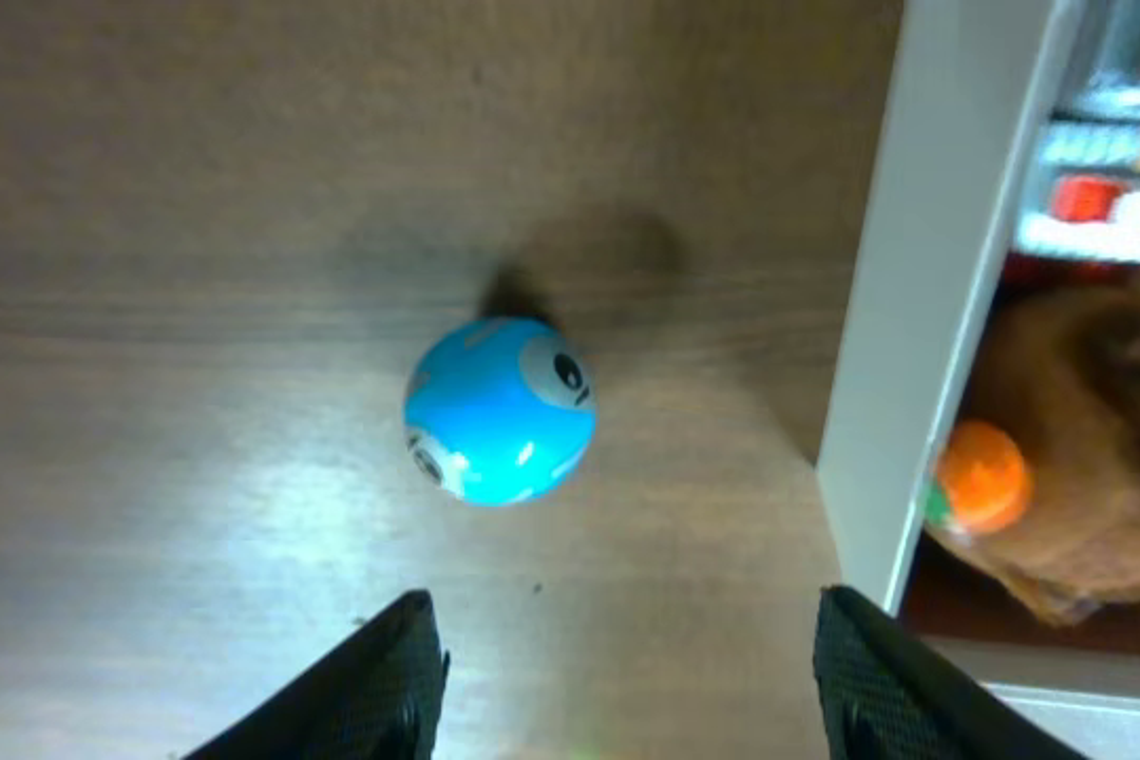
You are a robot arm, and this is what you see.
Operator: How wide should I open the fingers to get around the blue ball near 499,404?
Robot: Side to side, the width of the blue ball near 499,404 is about 5.5 centimeters.
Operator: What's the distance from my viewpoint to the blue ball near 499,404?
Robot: Judging by eye, the blue ball near 499,404 is 19.4 centimeters from the camera.
